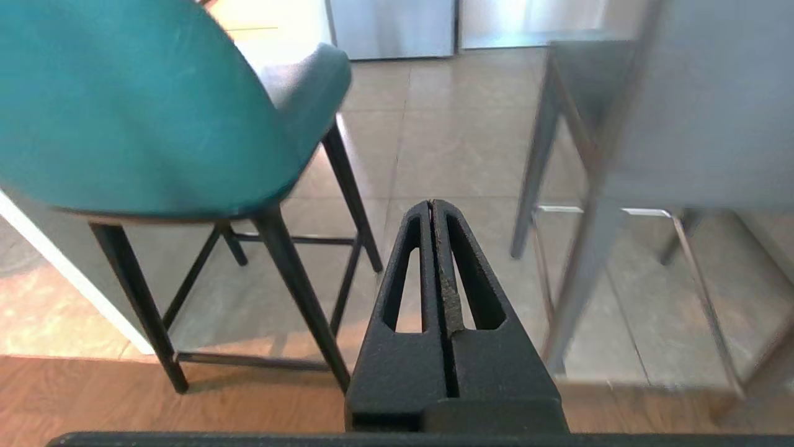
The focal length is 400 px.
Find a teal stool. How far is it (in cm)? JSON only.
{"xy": [123, 105], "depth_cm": 33.8}
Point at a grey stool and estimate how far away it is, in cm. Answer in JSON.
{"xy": [700, 105], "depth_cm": 35.8}
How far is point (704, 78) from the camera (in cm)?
34.2
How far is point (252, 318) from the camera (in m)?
1.002
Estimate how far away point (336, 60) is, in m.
0.647
